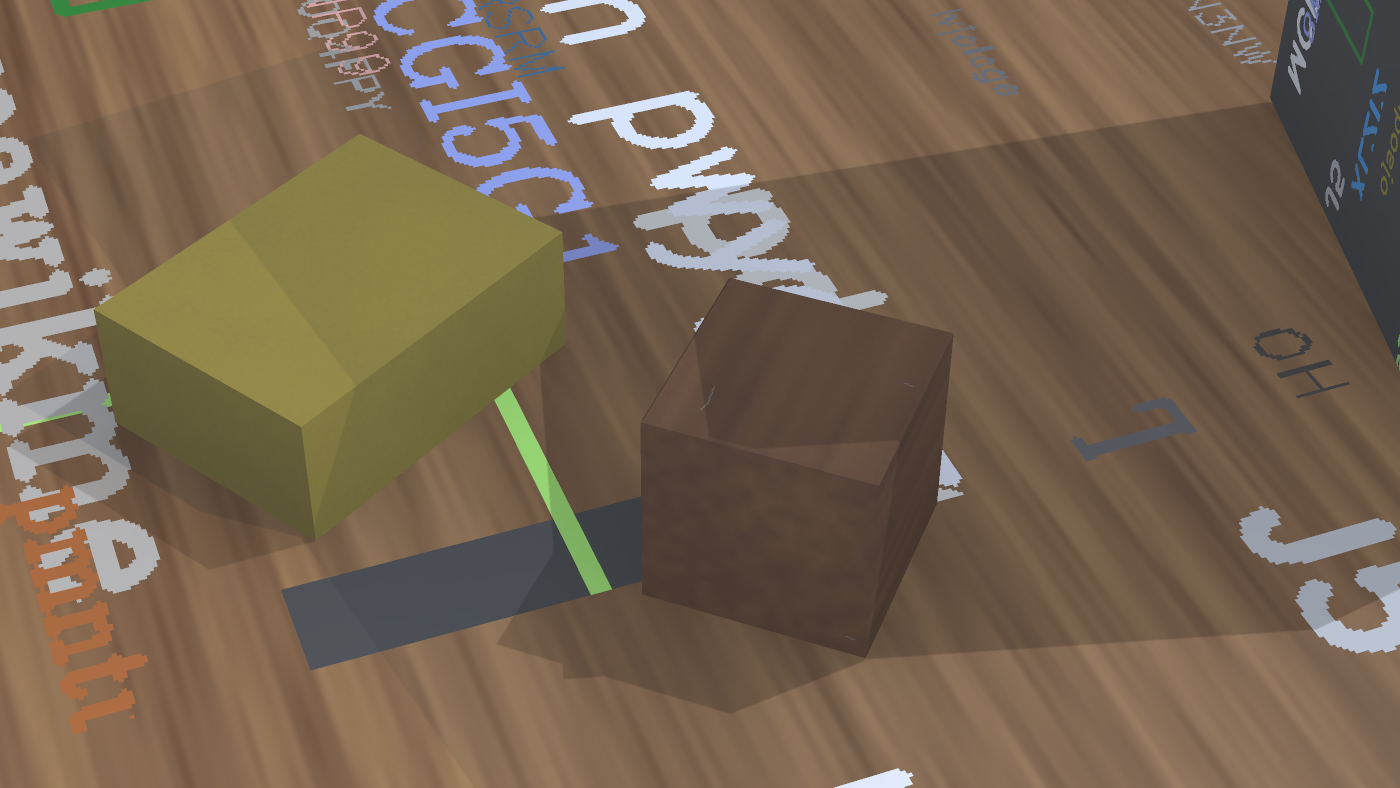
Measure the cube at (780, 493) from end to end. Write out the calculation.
Real size: about 4.3 cm
Edge pixels: (748, 624), (828, 302)
Size in pixels = sqrt((828 - 748)^2 + (624 - 302)^2) = 332 px
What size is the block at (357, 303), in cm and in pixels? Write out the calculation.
Real size: about 5.8 cm
Edge pixels: (168, 453), (492, 198)
Size in pixels = sqrt((492 - 168)^2 + (453 - 198)^2) = 412 px
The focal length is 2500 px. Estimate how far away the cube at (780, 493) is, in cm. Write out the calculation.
Distance from the camera = focal length * real size / size in pixels = 2500 * 4.3 / 332 = 32.4 cm
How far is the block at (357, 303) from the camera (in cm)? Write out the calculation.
Distance from the camera = focal length * real size / size in pixels = 2500 * 5.8 / 412 = 35.2 cm
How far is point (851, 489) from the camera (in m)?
0.298
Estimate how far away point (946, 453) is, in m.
0.346
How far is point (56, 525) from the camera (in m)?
0.333
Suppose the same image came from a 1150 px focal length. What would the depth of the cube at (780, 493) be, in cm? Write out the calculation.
Distance from the camera = focal length * real size / size in pixels = 1150 * 4.3 / 332 = 14.9 cm
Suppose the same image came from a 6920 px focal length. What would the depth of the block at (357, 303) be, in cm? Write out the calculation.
Distance from the camera = focal length * real size / size in pixels = 6920 * 5.8 / 412 = 97.4 cm
